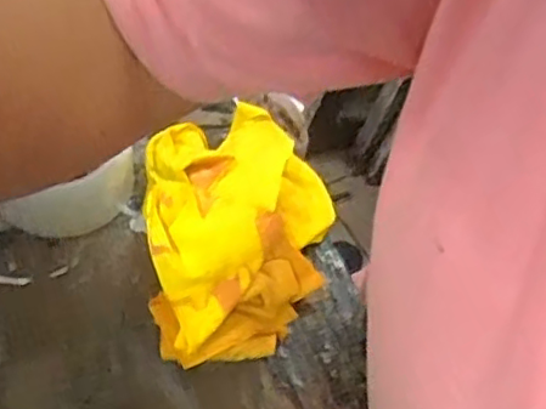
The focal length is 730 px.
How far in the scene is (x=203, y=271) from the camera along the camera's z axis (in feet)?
1.463

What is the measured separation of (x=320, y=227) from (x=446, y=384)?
209mm

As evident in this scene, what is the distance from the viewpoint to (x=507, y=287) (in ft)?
0.876

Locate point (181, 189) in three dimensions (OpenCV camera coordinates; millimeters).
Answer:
(-61, -9, 488)

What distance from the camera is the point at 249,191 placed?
1.635 feet

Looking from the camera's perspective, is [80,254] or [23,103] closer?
[23,103]

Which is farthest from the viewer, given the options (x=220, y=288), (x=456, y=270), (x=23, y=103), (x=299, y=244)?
(x=299, y=244)

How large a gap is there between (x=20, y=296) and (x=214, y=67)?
26.2 centimetres

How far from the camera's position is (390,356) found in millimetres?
362

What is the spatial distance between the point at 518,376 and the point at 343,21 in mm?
145

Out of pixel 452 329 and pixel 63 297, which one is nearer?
pixel 452 329

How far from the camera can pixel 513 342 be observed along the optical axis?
0.888 ft

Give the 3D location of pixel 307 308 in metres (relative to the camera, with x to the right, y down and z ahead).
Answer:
(0.022, 0.069, 0.484)

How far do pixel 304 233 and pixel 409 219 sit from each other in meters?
0.197

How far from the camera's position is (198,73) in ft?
0.913

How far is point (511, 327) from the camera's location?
0.885 ft

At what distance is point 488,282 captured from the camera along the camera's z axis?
0.274 m

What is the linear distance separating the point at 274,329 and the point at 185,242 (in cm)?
7.9

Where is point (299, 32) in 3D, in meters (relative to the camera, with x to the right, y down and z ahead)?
(0.009, -0.063, 0.272)

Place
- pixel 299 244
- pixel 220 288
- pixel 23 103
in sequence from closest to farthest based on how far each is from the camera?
pixel 23 103 → pixel 220 288 → pixel 299 244

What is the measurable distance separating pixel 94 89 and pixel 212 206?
0.728 ft

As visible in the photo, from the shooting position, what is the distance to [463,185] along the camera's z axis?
27.8 centimetres
